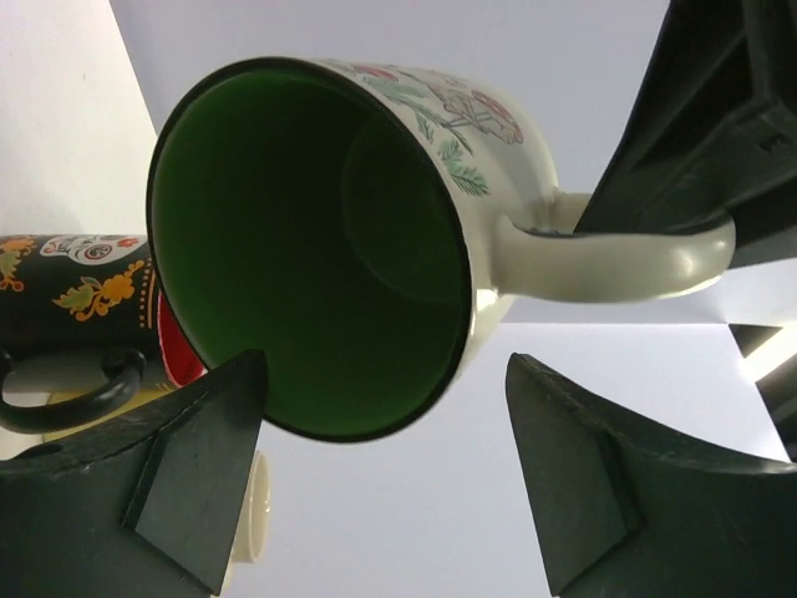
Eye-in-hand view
(1) A point one quarter of the way from the handle at (122,366) toward the mug at (353,217) lies on which side of the handle at (122,366), right or left?
Solution: right
(2) Which way would a fan aimed from the mug at (353,217) at the handle at (122,366) push the air, right or left as seen by the camera?
Solution: left
(3) If the photo is revealed on screen with a downward wipe, which of the mug at (353,217) or the handle at (122,366) shows up first?
Solution: the mug
